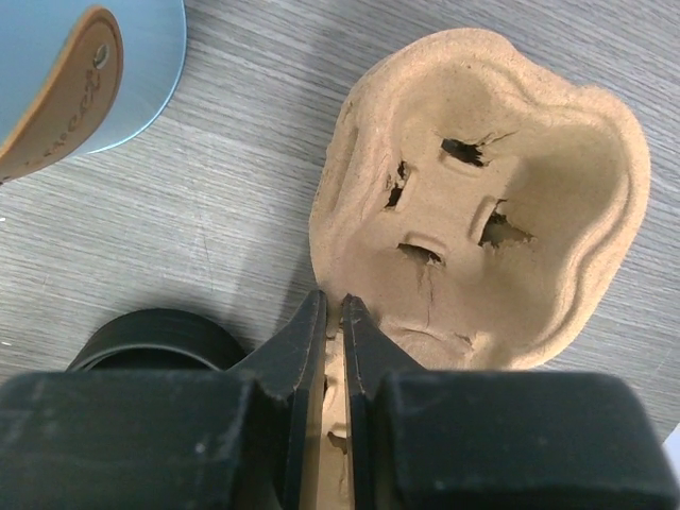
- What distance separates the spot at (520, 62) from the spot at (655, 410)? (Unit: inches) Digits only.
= 11.0
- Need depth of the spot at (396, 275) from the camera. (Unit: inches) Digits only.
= 6.7
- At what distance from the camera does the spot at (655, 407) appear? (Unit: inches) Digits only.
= 11.1
